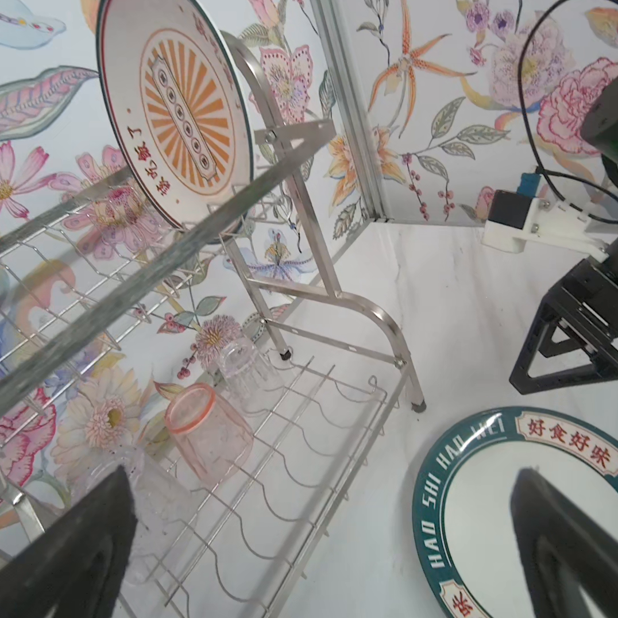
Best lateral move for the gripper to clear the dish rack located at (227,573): right.
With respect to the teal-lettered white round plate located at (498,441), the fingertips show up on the left side of the frame.
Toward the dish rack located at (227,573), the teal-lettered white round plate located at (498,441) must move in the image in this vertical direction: down.
